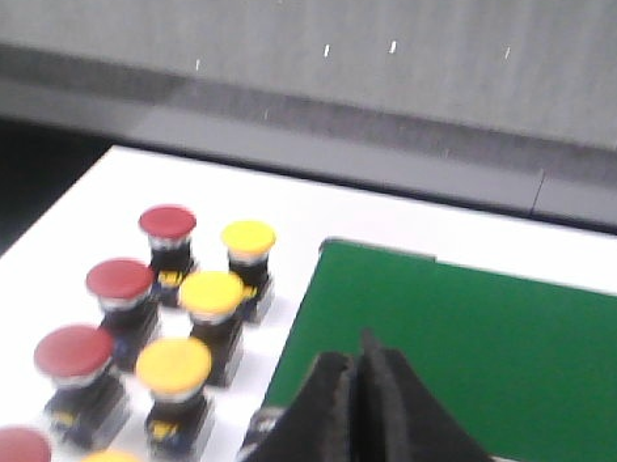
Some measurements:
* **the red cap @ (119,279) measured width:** 0.038 m
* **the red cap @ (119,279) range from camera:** 0.391 m
